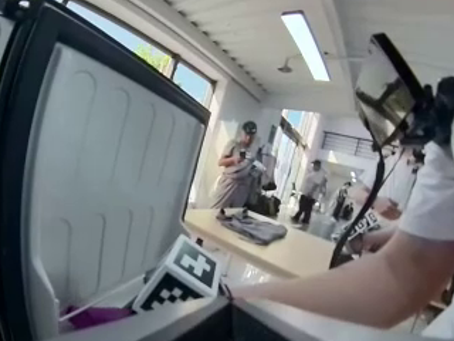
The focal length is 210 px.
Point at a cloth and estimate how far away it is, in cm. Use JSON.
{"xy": [258, 232], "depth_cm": 113.9}
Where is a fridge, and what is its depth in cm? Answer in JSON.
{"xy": [47, 196], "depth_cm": 17.1}
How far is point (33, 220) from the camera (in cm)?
16.1
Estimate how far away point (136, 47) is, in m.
2.302
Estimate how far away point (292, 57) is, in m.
2.528
